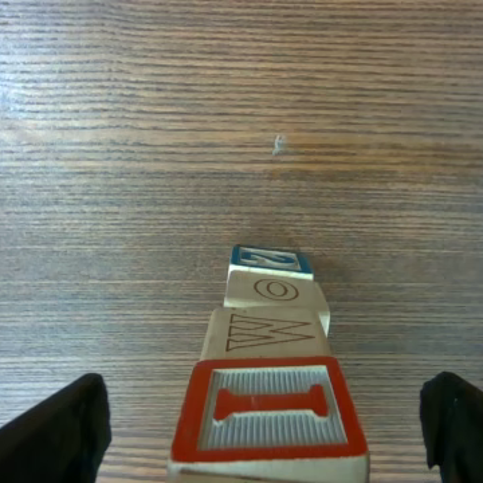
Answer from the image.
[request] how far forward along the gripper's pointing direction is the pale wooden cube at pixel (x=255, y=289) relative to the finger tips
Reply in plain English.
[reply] The remaining forward travel before the fingers are even with the pale wooden cube at pixel (x=255, y=289) is 46 mm.
